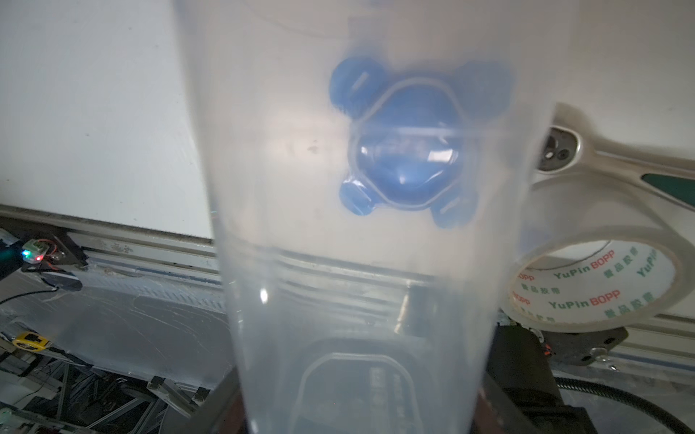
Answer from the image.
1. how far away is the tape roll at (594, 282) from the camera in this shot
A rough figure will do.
17 centimeters
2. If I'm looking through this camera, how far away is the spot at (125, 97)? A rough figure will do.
18 centimeters
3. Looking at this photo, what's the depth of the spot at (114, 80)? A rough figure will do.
17 centimeters
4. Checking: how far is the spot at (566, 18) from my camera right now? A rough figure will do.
12 centimeters
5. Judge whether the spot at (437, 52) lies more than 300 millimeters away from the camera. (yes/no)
no
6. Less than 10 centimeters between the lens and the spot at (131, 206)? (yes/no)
no
